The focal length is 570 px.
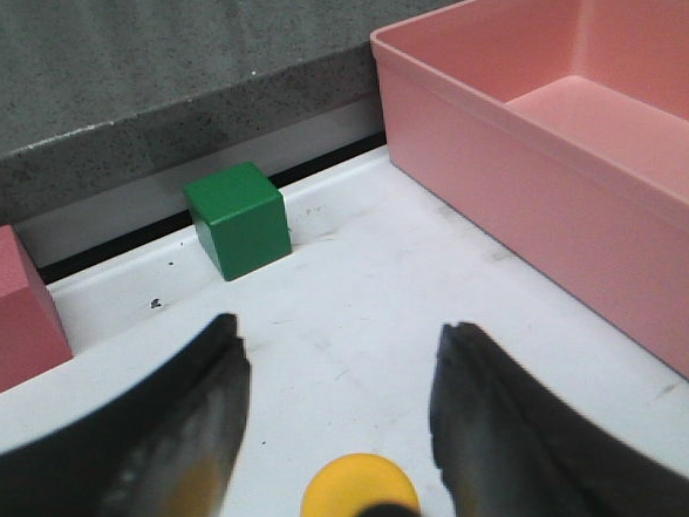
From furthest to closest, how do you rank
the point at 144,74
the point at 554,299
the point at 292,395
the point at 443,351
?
the point at 144,74 > the point at 554,299 > the point at 292,395 > the point at 443,351

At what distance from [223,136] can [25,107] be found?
0.121 meters

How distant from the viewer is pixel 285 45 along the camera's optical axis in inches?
15.94

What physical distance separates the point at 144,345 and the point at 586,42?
44.8 centimetres

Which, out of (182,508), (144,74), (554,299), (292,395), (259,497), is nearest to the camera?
(182,508)

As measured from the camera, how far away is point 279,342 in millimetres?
331

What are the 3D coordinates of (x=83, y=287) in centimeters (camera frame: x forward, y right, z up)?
(37.4, -16.7, -1.8)

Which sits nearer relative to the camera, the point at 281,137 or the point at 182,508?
the point at 182,508

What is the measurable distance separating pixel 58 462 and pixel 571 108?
1.655 ft

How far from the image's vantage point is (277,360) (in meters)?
0.322

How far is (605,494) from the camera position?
2.55 inches

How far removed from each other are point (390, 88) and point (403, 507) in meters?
0.284

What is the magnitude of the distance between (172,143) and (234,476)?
0.206 meters

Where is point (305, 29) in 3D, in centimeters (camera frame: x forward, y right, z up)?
(42.2, -2.9, 17.1)

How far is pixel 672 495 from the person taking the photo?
0.065 m

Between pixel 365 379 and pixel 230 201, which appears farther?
pixel 230 201

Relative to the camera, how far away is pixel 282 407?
30.1 cm

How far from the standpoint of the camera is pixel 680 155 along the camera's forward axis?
43.1cm

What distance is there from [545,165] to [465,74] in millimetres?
183

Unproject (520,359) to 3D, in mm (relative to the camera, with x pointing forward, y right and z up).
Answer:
(309, 94, -53)

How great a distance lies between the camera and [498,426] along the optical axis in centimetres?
8.8

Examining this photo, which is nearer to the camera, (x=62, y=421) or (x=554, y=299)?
(x=62, y=421)

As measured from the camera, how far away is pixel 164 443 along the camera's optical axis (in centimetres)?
7.7
